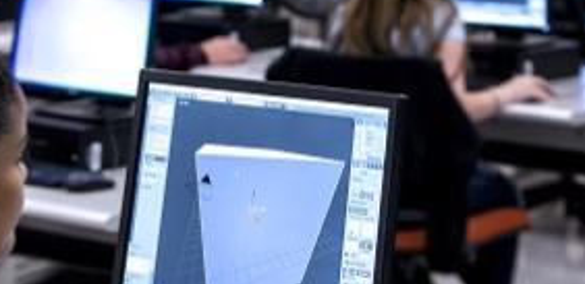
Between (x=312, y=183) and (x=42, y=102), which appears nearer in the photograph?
(x=312, y=183)

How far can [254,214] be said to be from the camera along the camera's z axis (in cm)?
220

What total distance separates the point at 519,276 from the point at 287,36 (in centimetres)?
112

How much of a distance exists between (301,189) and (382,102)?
0.14 m

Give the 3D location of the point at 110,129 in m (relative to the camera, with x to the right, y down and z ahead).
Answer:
(-0.39, -0.03, 4.11)

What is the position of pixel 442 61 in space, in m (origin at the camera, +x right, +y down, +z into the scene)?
(0.36, -0.19, 4.54)

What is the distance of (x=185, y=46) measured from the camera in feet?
18.9

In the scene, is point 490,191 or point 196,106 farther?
point 490,191

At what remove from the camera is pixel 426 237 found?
4.48m

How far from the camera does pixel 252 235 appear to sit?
220 cm

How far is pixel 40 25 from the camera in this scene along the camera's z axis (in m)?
4.31

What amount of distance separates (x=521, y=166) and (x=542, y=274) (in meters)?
0.36

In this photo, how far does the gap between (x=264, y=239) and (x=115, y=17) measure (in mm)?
2048

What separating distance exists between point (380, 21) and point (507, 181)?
0.59 m

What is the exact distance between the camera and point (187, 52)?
5656 millimetres

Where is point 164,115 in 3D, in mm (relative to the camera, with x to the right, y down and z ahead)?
(-153, -32, 2277)

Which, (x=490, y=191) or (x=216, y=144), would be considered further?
(x=490, y=191)

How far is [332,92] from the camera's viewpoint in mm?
2162

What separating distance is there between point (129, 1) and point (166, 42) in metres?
2.40

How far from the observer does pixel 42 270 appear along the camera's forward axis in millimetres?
5758

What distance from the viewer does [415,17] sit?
4.53 meters
